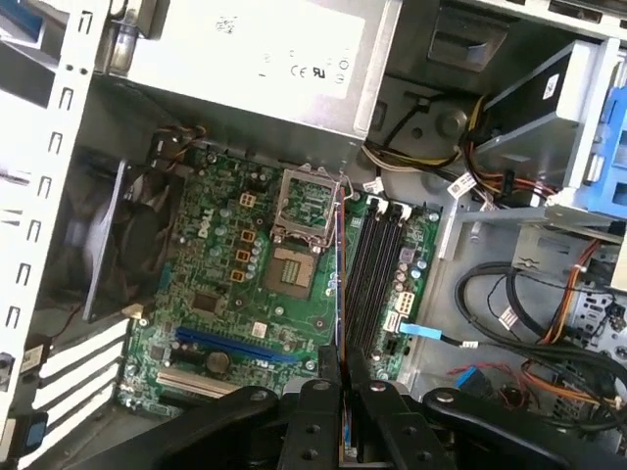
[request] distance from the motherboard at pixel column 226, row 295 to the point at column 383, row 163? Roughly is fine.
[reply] approx. 18 cm
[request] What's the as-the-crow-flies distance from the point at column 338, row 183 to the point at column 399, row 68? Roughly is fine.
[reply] approx. 12 cm
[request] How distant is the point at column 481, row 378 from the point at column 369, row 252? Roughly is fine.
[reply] approx. 14 cm
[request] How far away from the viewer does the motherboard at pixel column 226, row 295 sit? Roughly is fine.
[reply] approx. 35 cm
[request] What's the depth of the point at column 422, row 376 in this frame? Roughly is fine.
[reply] approx. 36 cm
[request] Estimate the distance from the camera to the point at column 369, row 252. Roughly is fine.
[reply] approx. 34 cm
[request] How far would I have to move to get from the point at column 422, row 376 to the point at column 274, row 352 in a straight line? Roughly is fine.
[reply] approx. 14 cm
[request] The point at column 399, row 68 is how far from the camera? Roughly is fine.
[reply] approx. 34 cm
